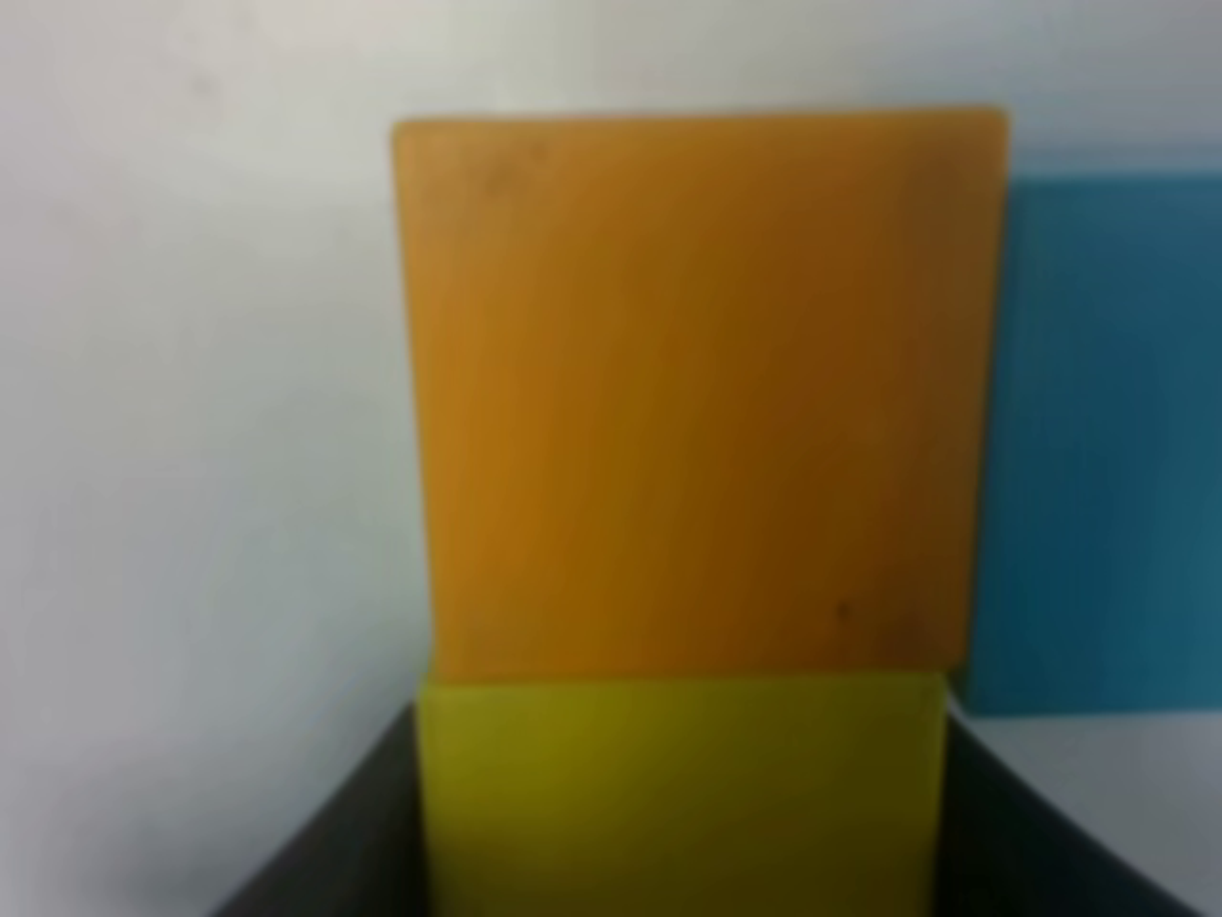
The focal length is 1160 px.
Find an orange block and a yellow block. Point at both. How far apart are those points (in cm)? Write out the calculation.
Orange block: at (695, 383), depth ≈ 9.7 cm
Yellow block: at (684, 793), depth ≈ 10.9 cm
Gap across the image ≈ 3.8 cm
Depth gap = 10.9 - 9.7 = 1.2 cm
Distance = √(gap across the image² + depth gap²) = √(3.8² + 1.2²) = 4.0 cm
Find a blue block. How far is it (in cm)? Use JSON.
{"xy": [1098, 440], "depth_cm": 10.3}
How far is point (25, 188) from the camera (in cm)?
12.0
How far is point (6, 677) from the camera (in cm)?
13.4
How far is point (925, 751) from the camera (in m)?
0.110
